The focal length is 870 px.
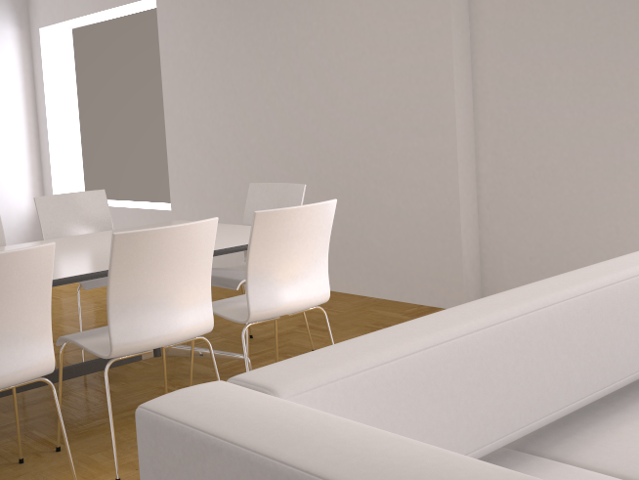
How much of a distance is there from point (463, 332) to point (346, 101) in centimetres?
446

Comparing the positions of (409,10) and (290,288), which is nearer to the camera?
(290,288)

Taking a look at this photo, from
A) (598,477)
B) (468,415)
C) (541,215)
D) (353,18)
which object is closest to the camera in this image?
(468,415)

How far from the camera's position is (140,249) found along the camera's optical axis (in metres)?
3.13

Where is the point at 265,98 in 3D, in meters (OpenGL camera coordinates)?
(-0.42, 1.11, -6.70)

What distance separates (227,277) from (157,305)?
1330 millimetres

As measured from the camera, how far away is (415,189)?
227 inches

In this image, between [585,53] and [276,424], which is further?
[585,53]

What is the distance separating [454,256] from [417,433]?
13.3 feet

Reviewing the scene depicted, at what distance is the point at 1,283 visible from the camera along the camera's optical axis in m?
2.77

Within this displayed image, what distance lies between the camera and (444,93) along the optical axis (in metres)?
5.48

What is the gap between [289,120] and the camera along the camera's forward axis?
6536mm

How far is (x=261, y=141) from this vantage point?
6807mm

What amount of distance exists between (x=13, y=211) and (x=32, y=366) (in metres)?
6.97

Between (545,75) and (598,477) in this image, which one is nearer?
(598,477)

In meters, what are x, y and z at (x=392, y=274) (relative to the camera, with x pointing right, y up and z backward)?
(0.49, -0.23, -6.01)

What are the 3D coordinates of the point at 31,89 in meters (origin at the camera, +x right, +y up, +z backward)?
(-3.23, 1.69, -9.45)

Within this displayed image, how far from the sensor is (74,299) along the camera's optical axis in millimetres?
6633

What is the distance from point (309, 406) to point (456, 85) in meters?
4.24

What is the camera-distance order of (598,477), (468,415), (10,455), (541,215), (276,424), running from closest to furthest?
(276,424), (468,415), (598,477), (10,455), (541,215)

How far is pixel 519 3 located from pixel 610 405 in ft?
11.5

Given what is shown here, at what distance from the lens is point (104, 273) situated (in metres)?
3.51

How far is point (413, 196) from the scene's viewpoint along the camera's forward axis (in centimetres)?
578
